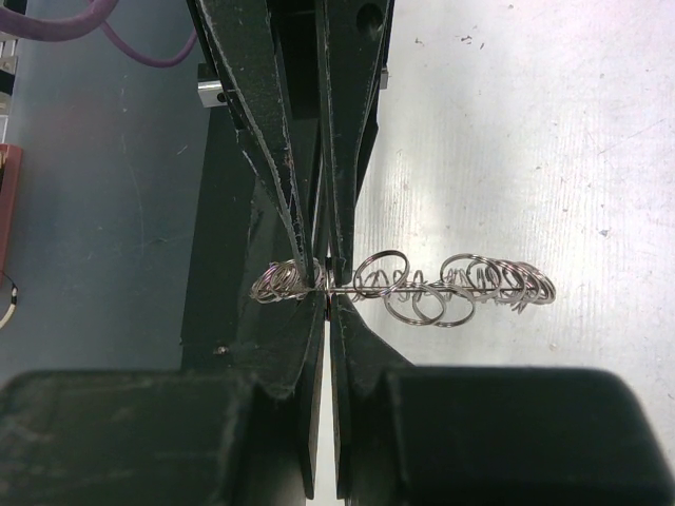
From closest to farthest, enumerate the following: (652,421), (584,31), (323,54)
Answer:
(323,54) < (652,421) < (584,31)

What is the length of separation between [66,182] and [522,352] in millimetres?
565

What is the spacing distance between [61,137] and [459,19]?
513 millimetres

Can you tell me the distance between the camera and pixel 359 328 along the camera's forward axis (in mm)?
107

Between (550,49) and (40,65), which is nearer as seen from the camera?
(550,49)

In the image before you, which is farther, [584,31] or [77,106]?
[77,106]

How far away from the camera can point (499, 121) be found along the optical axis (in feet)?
1.125

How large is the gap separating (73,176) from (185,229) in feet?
0.672

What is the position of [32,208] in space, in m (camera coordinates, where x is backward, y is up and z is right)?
(-0.556, 0.059, -0.411)

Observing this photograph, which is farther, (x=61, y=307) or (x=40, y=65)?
(x=40, y=65)

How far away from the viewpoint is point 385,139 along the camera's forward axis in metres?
0.379

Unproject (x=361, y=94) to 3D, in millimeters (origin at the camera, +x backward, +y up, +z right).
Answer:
(-123, 47, 8)

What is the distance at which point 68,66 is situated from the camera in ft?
1.840

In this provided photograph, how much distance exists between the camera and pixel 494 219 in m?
0.336

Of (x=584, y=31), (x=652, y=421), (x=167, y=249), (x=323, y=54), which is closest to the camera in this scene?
(x=323, y=54)

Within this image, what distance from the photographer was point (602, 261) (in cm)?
30.4

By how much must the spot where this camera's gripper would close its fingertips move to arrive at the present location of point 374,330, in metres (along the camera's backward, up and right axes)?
(-0.214, -0.050, 0.038)

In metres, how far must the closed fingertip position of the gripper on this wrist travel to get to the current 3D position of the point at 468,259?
0.221

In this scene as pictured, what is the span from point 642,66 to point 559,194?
111 millimetres

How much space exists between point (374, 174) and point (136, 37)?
37.4 cm

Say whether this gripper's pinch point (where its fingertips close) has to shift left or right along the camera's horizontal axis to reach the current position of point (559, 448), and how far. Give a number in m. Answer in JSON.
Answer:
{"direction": "right", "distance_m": 0.019}

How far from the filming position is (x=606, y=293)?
301 mm

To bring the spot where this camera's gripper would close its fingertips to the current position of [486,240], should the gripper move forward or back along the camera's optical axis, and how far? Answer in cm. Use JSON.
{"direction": "forward", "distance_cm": 18.7}

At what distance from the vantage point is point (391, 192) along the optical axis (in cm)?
37.1

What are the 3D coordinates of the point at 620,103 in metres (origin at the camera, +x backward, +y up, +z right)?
(-0.311, 0.112, 0.216)

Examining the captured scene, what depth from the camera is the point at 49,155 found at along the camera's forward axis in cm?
55.5

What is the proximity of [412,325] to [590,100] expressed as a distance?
0.739 feet
